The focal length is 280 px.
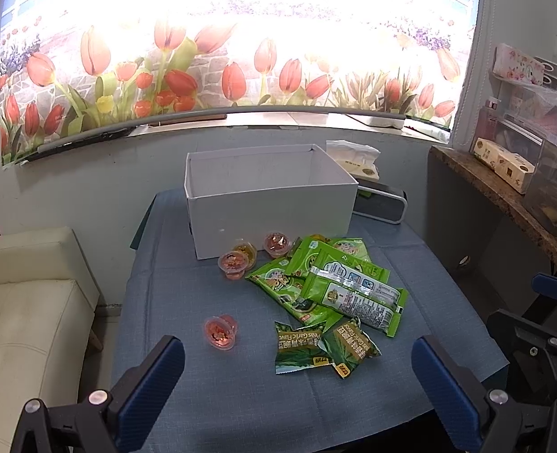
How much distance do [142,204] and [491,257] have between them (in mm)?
1664

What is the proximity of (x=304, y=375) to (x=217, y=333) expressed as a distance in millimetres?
119

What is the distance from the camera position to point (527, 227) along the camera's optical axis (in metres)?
0.46

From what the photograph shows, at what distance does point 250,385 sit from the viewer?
28.7 centimetres

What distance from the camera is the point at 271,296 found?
39.2cm

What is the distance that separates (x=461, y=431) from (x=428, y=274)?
18.24 inches

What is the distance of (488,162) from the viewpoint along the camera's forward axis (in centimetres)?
71.8

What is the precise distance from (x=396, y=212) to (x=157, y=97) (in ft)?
2.08

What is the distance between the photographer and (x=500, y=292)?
112.5 centimetres

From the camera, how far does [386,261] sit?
0.48 meters

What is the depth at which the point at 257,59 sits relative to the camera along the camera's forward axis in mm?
598

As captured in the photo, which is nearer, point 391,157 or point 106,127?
point 106,127

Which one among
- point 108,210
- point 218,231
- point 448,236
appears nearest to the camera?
point 218,231

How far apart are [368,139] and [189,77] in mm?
542

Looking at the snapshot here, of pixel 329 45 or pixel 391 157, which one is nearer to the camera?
pixel 329 45

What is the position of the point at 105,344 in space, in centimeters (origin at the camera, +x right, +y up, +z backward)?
(-72.4, -45.5, -89.4)

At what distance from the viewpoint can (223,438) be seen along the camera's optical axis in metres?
0.23

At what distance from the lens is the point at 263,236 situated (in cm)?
47.3

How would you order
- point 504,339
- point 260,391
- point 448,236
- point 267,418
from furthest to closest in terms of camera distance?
1. point 448,236
2. point 260,391
3. point 267,418
4. point 504,339

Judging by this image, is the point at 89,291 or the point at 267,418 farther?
the point at 89,291

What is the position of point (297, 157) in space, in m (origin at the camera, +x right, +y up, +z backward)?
(0.042, 0.161, -0.628)

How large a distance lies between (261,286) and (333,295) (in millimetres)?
109

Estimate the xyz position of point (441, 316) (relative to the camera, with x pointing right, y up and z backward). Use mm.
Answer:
(265, -142, -376)
